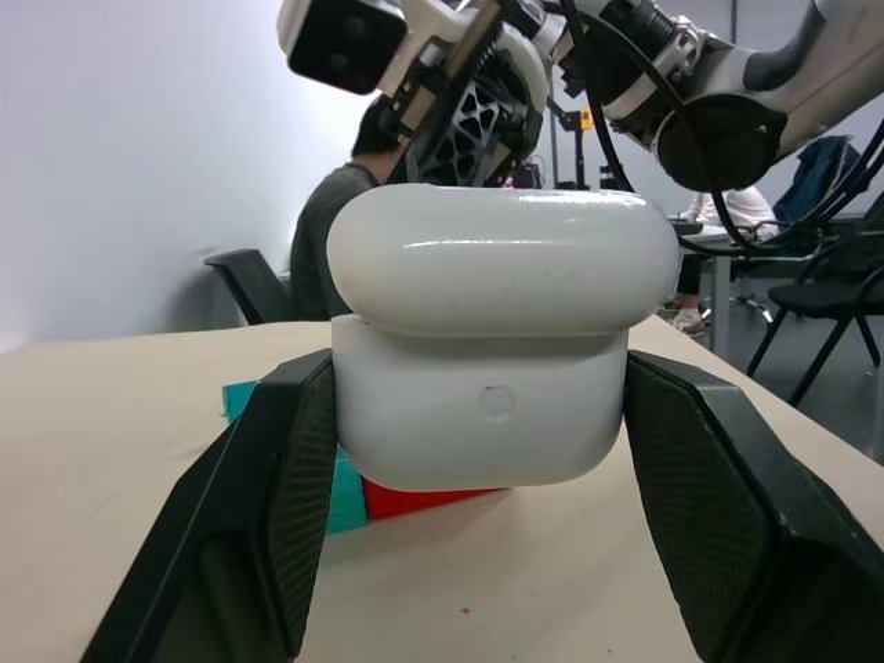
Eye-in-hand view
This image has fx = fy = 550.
### The white case width?
0.050 meters

### Find the depth of the white case.
0.087 meters

